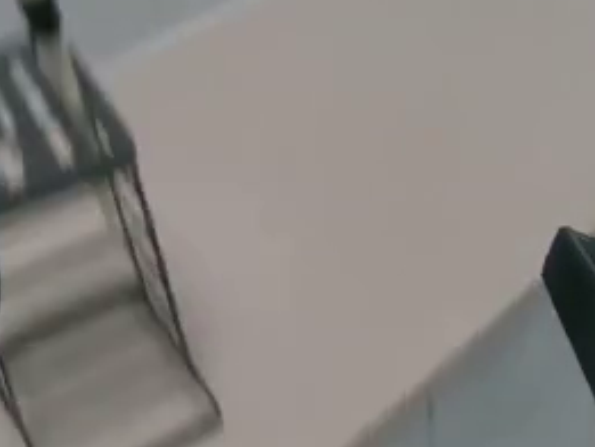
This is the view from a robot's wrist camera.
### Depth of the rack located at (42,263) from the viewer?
53.9cm

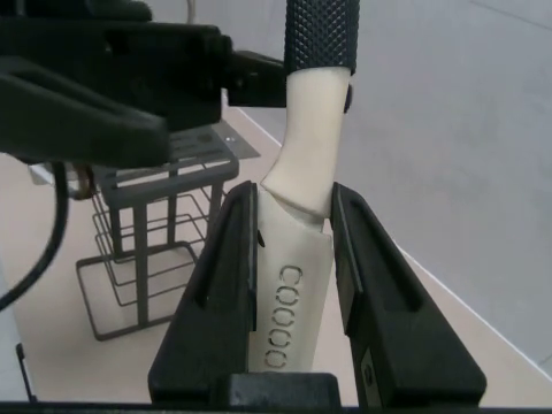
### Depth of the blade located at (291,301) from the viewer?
11.9cm

